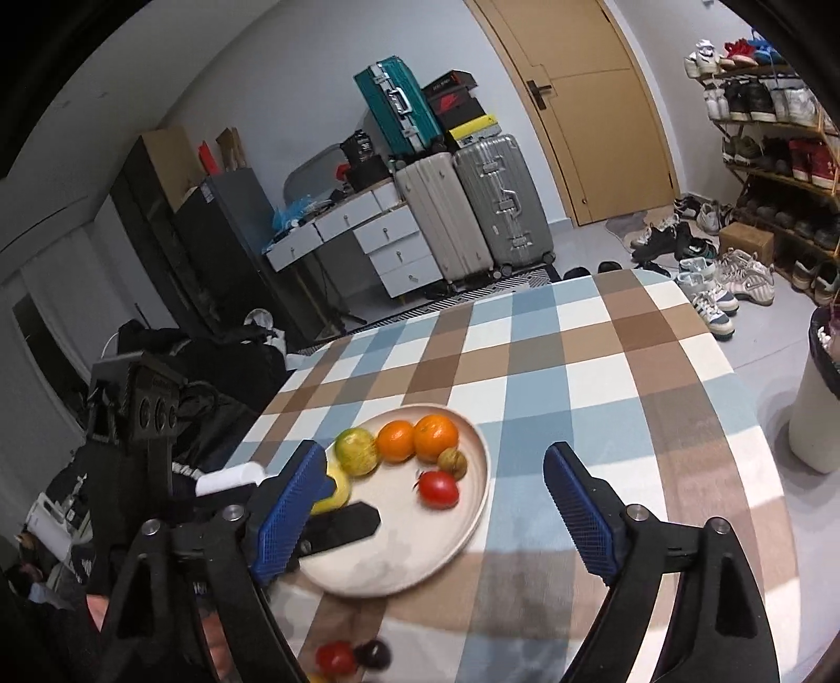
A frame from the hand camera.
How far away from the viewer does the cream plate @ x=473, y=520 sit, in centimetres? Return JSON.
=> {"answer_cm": 22.7}
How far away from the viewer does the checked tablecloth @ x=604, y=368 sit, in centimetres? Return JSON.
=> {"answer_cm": 30.2}
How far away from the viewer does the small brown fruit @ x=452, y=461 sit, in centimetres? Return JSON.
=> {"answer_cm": 26.1}
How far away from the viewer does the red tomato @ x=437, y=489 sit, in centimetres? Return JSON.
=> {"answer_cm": 24.7}
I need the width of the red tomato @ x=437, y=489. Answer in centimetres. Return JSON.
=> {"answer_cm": 3.4}
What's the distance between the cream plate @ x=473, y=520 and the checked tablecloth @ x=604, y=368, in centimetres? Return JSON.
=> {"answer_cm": 20.0}
